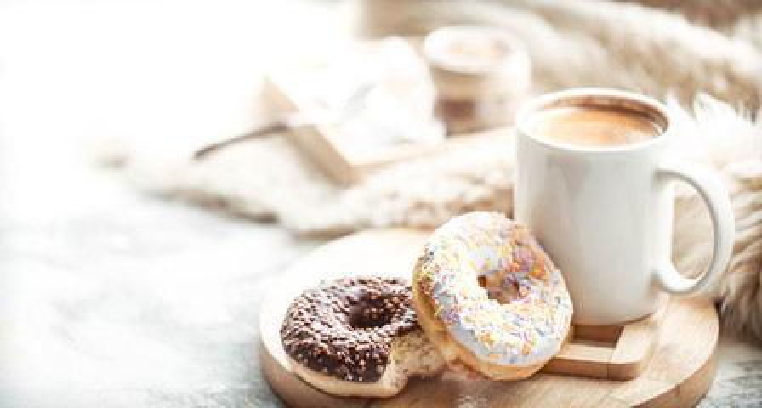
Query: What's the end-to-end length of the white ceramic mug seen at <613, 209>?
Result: Roughly 0.125 meters
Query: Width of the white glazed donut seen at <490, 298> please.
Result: Roughly 0.088 meters
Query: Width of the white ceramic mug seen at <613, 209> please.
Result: Roughly 0.089 meters
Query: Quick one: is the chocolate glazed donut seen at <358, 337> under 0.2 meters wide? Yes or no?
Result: Yes
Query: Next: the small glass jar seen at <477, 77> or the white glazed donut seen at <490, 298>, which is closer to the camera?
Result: The white glazed donut
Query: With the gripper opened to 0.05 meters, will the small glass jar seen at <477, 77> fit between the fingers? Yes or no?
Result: No
